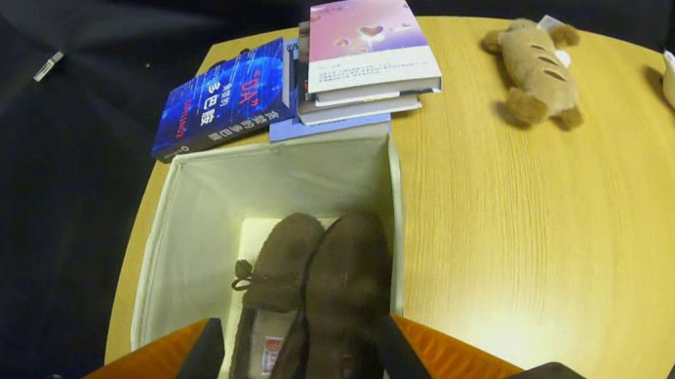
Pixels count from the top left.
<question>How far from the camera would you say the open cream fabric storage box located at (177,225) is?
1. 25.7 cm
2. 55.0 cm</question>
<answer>1</answer>
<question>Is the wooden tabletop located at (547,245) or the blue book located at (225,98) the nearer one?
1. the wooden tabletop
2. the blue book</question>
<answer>1</answer>
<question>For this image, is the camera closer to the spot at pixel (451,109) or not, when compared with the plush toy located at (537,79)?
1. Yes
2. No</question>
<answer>2</answer>
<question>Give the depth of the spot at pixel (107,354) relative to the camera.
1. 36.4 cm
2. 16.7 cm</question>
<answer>1</answer>
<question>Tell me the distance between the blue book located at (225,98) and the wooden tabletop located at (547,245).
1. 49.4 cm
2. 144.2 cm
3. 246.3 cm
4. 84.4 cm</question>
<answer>1</answer>
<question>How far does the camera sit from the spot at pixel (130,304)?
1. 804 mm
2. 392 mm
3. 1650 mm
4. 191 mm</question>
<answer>2</answer>
